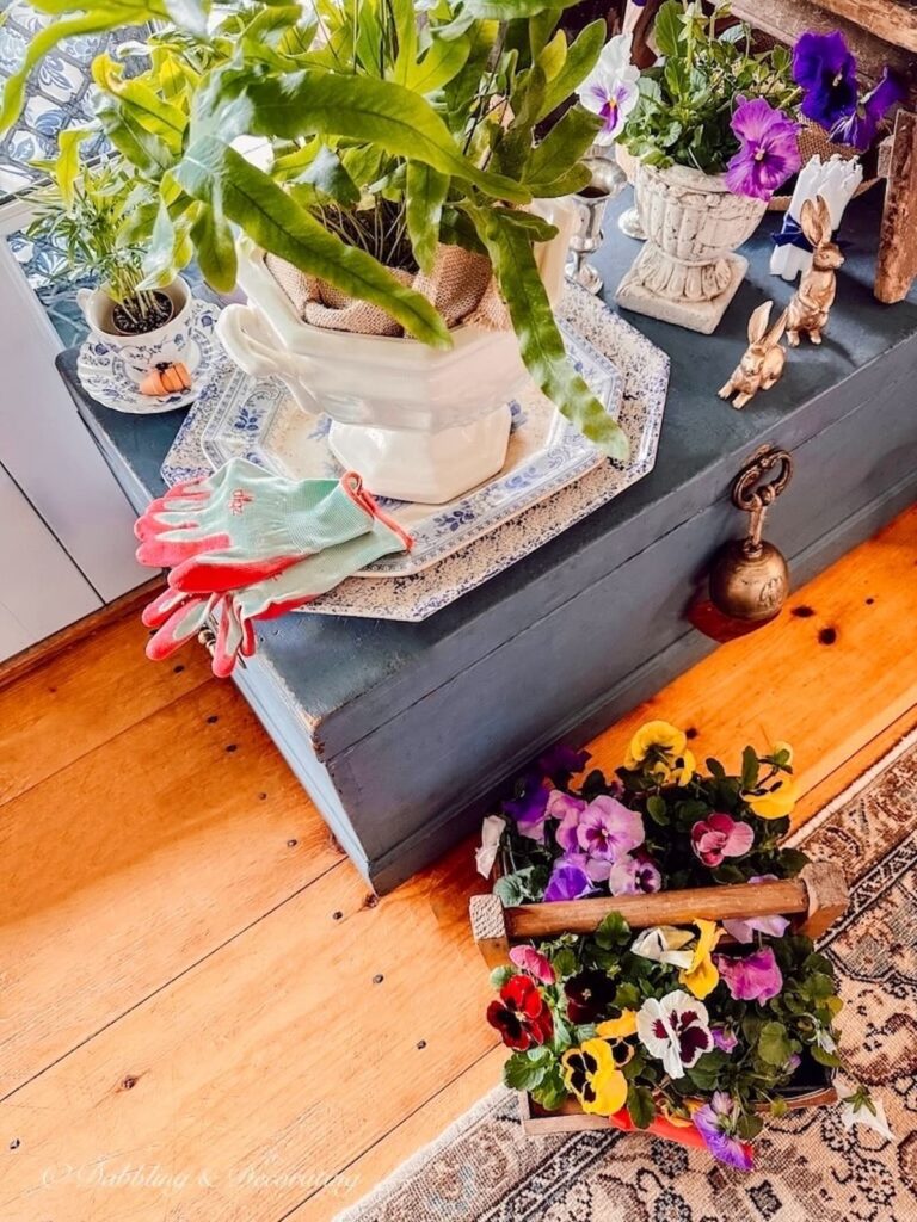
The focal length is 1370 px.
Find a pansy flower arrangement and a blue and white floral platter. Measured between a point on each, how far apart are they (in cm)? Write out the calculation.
Pansy flower arrangement: pixel (662, 981), depth ≈ 122.5 cm
Blue and white floral platter: pixel (511, 530), depth ≈ 118.2 cm
Difference across the image ≈ 42.4 cm
Depth difference = 122.5 − 118.2 = 4.3 cm
Distance = √(difference across the image² + depth difference²) = √(42.4² + 4.3²) = 42.6 cm
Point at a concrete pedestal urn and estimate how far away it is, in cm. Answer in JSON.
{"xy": [689, 247], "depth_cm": 126.8}
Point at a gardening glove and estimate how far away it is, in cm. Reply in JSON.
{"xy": [250, 524], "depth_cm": 112.5}
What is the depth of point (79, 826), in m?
1.536
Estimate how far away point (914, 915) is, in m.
1.430
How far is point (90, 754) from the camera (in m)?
1.586
